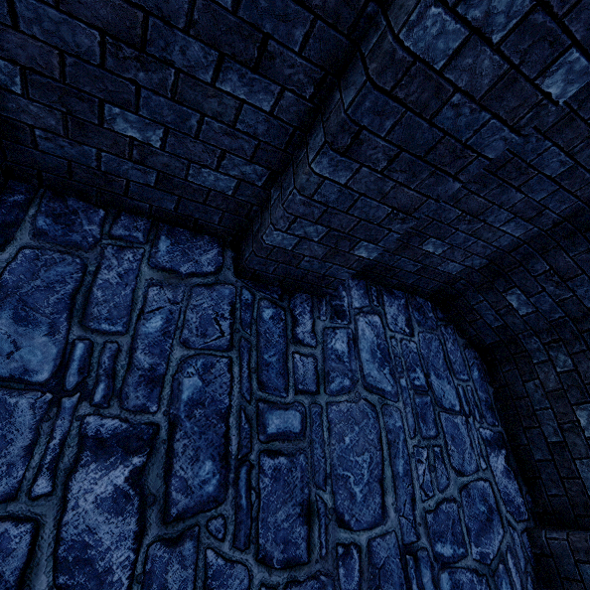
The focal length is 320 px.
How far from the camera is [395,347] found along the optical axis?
355cm

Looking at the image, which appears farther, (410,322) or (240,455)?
(410,322)

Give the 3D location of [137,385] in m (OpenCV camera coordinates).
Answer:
(-1.06, 0.62, 2.15)

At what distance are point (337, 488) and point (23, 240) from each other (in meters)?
2.93

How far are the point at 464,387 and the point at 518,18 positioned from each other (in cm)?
354

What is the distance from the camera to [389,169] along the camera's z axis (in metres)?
1.98

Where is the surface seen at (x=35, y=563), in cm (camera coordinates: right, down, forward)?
(-129, 134, 157)

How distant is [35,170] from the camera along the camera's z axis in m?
2.32

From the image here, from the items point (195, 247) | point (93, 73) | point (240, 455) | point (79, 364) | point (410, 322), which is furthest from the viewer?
point (410, 322)

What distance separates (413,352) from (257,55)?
10.4ft

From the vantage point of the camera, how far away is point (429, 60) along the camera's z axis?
4.81 feet

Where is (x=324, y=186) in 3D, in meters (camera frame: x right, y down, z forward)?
(0.19, -0.70, 2.07)

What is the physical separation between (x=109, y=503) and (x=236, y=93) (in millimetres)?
2498

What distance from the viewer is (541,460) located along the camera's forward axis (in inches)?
137

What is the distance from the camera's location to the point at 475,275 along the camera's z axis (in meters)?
3.78

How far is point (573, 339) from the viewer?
11.3ft

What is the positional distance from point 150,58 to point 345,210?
1424 millimetres

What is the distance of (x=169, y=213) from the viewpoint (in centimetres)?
274

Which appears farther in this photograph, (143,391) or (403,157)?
(143,391)

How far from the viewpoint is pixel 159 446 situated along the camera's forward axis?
2.05 metres

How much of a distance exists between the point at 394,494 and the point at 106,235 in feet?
10.5

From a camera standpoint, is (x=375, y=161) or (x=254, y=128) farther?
(x=254, y=128)

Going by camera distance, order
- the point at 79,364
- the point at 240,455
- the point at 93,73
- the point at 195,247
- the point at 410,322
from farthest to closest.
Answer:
the point at 410,322 > the point at 195,247 > the point at 240,455 > the point at 79,364 > the point at 93,73
